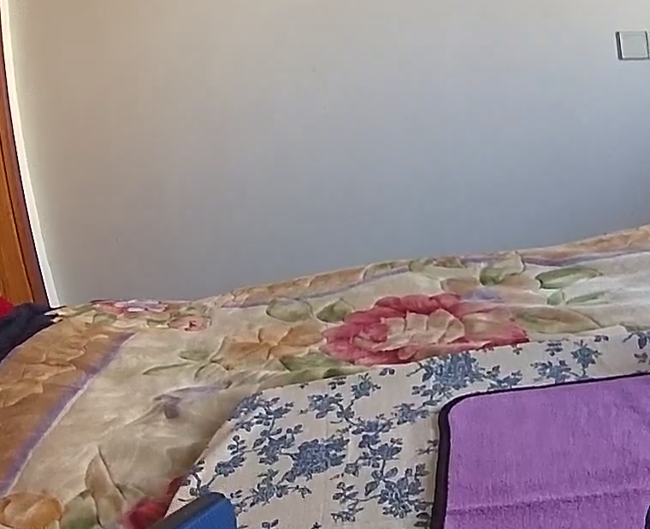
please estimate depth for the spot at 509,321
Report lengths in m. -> 0.80
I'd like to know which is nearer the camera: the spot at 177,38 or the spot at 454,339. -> spot at 454,339
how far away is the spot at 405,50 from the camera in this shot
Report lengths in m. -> 1.73
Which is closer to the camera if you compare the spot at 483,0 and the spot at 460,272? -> spot at 460,272
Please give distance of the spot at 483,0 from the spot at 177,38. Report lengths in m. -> 0.89
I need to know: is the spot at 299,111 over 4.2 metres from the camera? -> no
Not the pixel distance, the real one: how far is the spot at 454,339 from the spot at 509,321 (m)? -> 0.08
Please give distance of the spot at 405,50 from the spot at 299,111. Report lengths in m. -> 0.34
